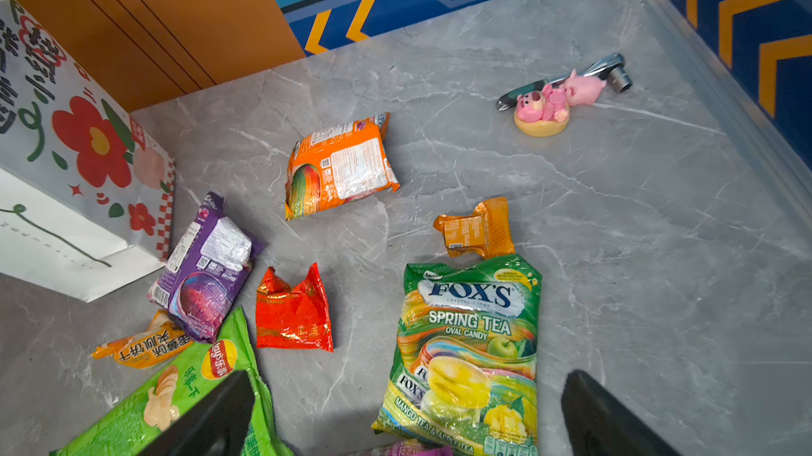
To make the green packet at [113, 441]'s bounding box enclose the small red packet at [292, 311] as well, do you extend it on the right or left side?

right

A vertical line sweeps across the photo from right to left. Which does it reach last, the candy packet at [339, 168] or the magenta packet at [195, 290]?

the magenta packet

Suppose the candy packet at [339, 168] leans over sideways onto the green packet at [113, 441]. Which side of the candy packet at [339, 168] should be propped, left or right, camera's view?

left

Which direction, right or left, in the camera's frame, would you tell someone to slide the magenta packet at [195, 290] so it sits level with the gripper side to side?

right

